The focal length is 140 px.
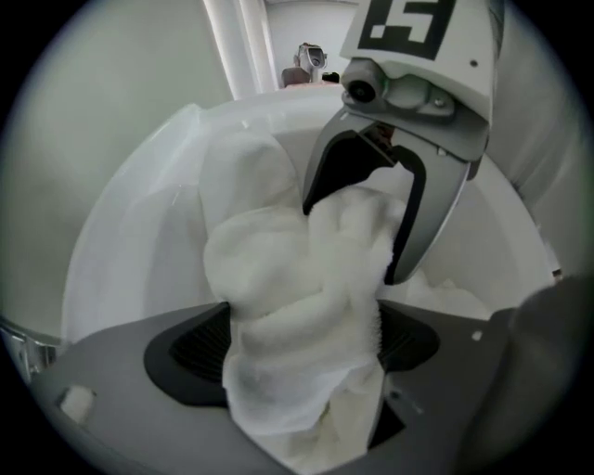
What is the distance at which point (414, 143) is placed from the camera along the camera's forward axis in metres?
0.06

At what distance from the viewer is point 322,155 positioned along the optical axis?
0.11 metres
